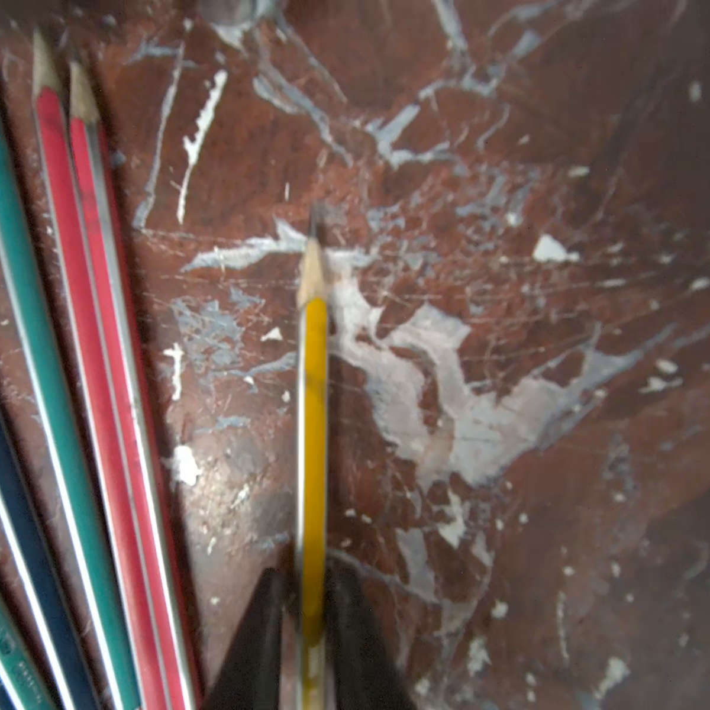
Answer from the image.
nearest to the jaws — the pencil point at x=82, y=107 or the yellow pencil?
(A) the yellow pencil (B) the pencil point
Answer: (A) the yellow pencil
